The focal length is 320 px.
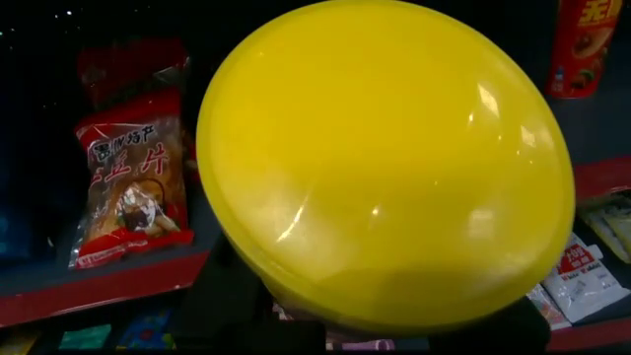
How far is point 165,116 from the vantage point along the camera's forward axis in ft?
1.669

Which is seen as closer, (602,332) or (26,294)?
(26,294)

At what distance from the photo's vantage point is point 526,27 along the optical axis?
575mm

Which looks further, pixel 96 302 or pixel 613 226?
pixel 613 226

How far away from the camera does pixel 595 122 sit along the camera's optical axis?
0.427 meters

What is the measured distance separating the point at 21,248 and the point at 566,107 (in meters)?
0.844

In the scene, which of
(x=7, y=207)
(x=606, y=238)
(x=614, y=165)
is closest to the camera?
(x=614, y=165)

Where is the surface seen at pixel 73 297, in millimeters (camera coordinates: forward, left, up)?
(428, 330, -153)

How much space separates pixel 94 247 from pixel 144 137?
17.3 centimetres

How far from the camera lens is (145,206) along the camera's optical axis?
438mm

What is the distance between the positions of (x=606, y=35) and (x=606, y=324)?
1.725ft

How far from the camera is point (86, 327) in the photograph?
882 mm

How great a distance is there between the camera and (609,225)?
73.4 centimetres

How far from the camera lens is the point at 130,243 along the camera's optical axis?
1.419 feet

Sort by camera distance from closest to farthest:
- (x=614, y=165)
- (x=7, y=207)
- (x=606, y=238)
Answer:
1. (x=614, y=165)
2. (x=7, y=207)
3. (x=606, y=238)

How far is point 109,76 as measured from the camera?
563 millimetres

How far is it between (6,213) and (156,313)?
1.647ft

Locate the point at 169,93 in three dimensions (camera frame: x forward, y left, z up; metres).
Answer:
(0.531, 0.248, 0.153)

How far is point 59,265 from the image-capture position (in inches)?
18.55

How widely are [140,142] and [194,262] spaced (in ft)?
0.717

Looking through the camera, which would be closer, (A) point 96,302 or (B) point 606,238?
(A) point 96,302

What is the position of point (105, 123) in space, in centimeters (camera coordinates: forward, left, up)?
(51.2, 34.4, 9.8)

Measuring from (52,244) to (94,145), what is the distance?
0.181m
